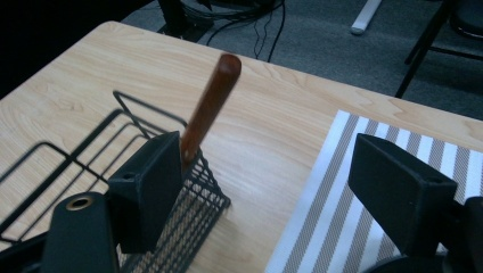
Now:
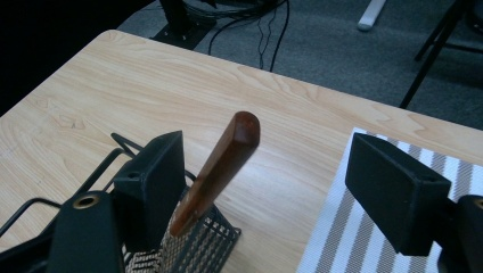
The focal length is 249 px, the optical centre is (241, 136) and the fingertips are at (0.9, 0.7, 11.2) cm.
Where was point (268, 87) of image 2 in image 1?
[259, 74]
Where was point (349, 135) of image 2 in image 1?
[333, 118]
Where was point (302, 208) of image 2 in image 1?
[288, 181]
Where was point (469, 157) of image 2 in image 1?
[442, 136]
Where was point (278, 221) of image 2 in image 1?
[266, 192]
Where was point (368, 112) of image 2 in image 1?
[352, 96]
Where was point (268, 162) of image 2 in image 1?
[257, 140]
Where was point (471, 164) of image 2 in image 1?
[443, 142]
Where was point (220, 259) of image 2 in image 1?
[207, 225]
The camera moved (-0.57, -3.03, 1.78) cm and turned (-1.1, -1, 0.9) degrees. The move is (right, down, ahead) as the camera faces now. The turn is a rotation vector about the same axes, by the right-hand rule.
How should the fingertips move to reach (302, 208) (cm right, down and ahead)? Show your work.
Same point in image 1: (288, 181)
Lens distortion: small
Without the rotation = (288, 181) rotated by (1.1, 1, -0.9) degrees = (293, 175)
Parallax in y = 175 - 208 = -33 px
Pixels from centre = 175 - 136 = 39 px
Depth = (focal length × move down - pixels from centre × move ahead) / parallax = (249 × (-3.03) - 39 × 1.78) / (-33) = (-754.47 - 69.42) / (-33) = -823.89 / (-33) = 25.0 cm
Right of the camera = (x - centre x) × depth / focal length = (302 - 241) × 25.0 / 249 = 6.1 cm
Down from the camera = (y - centre y) × depth / focal length = (208 - 136) × 25.0 / 249 = 7.2 cm
Offset = (right, down, depth) - fingertips = (6.1, 7.2, 25.0) - (0.9, 0.7, 11.2) = (5.2, 6.5, 13.8) cm
Between the fingers? no
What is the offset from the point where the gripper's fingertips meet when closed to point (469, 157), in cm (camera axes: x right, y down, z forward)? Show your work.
Same point in image 1: (442, 136)
Lens distortion: small
Without the rotation = (442, 136) rotated by (1.1, 1, -0.9) degrees = (449, 128)
Parallax in y = 128 - 157 = -29 px
Pixels from centre = 128 - 136 = -8 px
Depth = (focal length × move down - pixels from centre × move ahead) / parallax = (249 × (-3.03) - (-8) × 1.78) / (-29) = (-754.47 - (-14.24)) / (-29) = -740.23 / (-29) = 25.5 cm
Right of the camera ≈ 23.7 cm
Down from the camera ≈ 2.2 cm
Offset = (right, down, depth) - fingertips = (23.7, 2.2, 25.5) - (0.9, 0.7, 11.2) = (22.8, 1.5, 14.3) cm
Between the fingers? no
